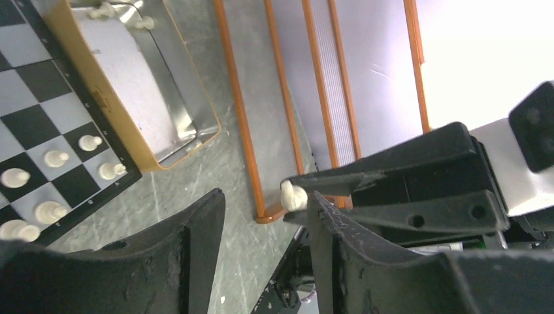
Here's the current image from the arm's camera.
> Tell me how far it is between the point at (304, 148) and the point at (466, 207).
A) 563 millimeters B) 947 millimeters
A)
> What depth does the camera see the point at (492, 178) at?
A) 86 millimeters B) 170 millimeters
B)
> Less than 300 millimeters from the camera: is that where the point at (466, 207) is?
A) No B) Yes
B)
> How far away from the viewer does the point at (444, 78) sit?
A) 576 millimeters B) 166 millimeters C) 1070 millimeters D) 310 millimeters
A)
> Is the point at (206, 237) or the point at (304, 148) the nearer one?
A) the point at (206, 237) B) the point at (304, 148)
A)
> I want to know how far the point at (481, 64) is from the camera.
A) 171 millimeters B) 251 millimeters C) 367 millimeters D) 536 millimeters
D)
